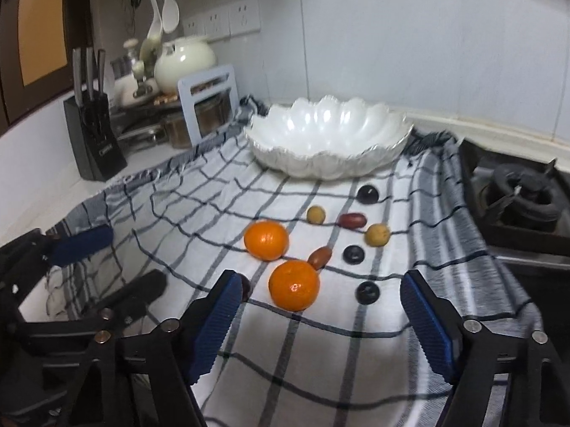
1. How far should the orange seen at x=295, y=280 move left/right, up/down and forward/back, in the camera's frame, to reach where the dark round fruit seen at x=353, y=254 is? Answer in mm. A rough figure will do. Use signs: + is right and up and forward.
[55, 14, 45]
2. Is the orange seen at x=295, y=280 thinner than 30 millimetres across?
no
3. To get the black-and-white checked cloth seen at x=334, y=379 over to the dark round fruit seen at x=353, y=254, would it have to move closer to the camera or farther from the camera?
farther
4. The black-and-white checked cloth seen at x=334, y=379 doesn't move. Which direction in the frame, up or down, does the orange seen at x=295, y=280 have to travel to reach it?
down
